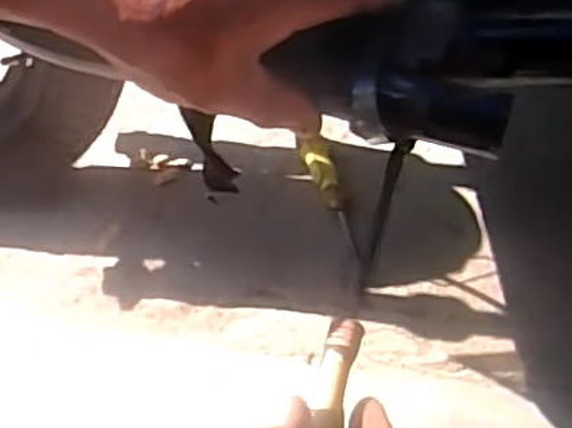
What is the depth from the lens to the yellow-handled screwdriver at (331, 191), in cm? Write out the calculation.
Edge pixels: (313, 135), (355, 259)
True size across the view ~ 13.3 cm
Size in pixels = sqrt((355 - 313)**2 + (259 - 135)**2) = 131 px
Focal length ~ 810 px
Distance = focal length * true size / size in pixels = 810 * 13.3 / 131 = 82.2 cm
